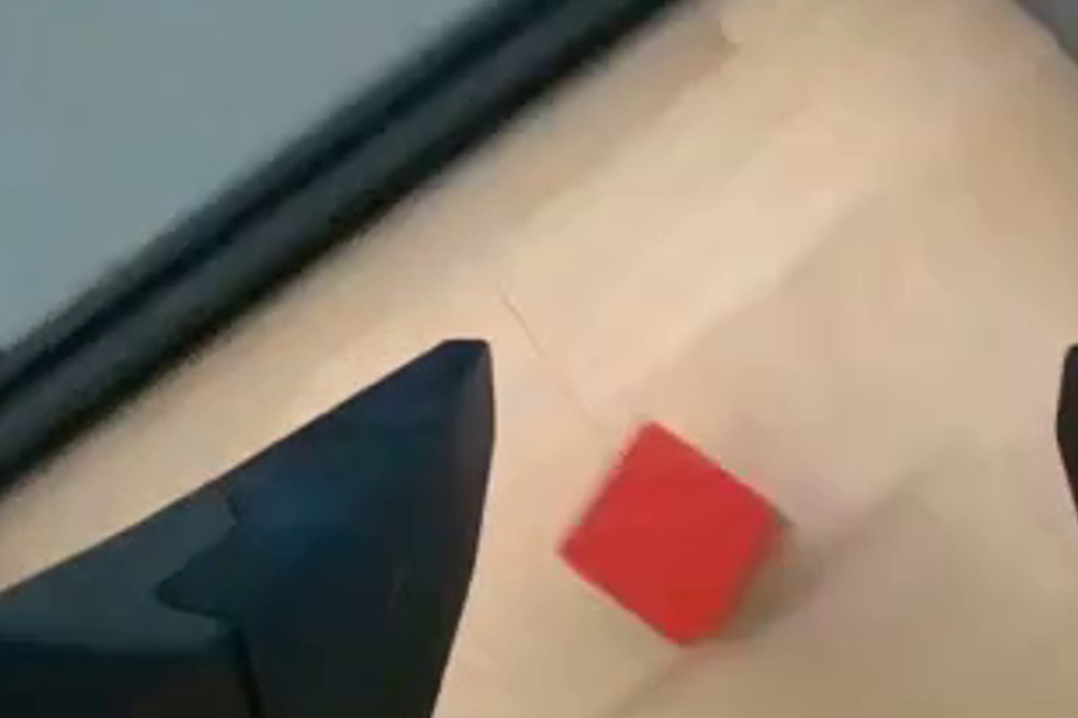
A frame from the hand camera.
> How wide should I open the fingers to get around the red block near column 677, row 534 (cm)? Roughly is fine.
Approximately 3 cm
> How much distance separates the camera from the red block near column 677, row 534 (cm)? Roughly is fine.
Approximately 20 cm
